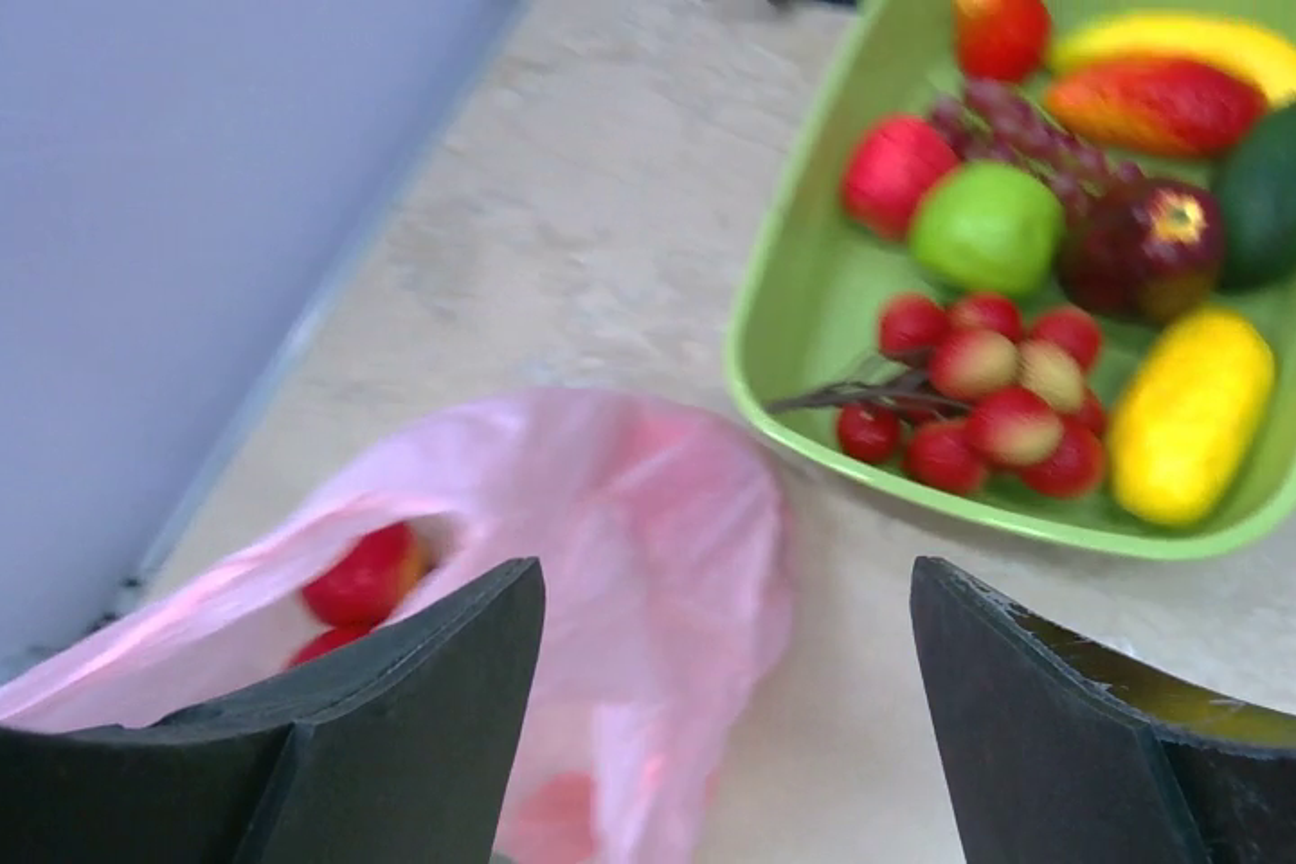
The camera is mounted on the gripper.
Shove the banana away from the green apple: does it go left or right in this picture? Answer: right
To stop the green apple from being pushed sideways into the dark avocado, which side of the green apple should a stopper go on, left or right, as the camera sees it? Answer: right
If we cropped this photo down to only its right half, would the yellow oval fruit at (1190, 413) still be in it? Answer: yes
